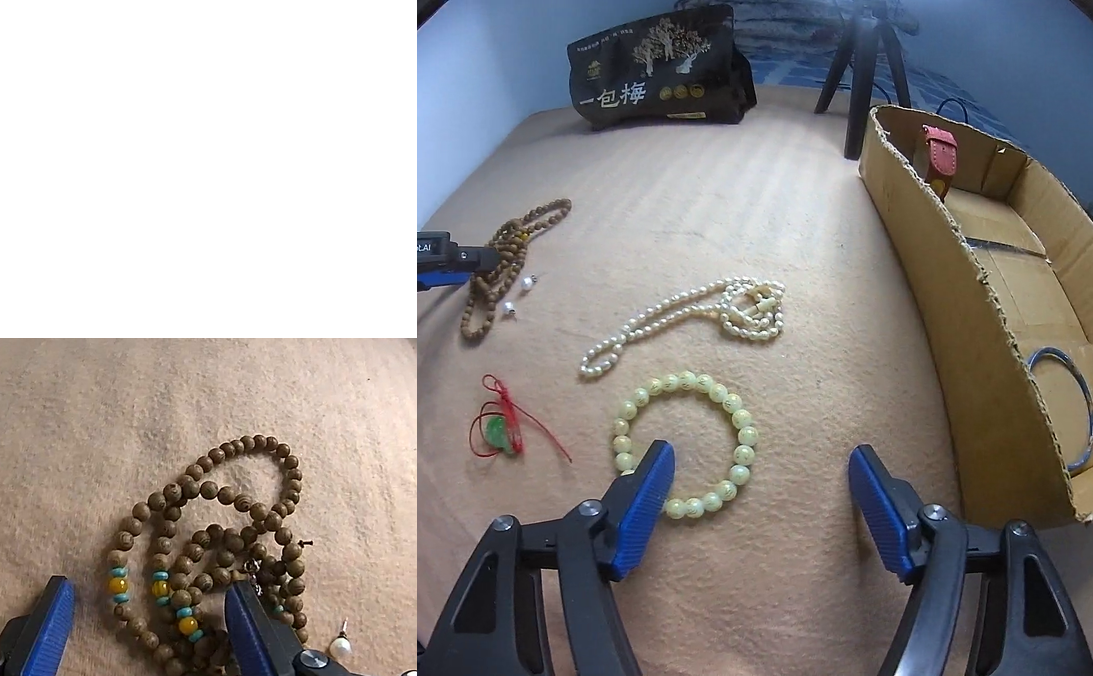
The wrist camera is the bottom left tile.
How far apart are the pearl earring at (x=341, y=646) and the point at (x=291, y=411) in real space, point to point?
4.6 in
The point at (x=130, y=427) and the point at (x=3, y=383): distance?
2.3 in
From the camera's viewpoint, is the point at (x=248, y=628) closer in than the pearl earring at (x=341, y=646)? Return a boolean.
true
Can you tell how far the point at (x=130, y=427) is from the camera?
5.7 in
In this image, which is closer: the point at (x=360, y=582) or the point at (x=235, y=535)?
the point at (x=235, y=535)
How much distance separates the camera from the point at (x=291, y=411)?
7.3 in
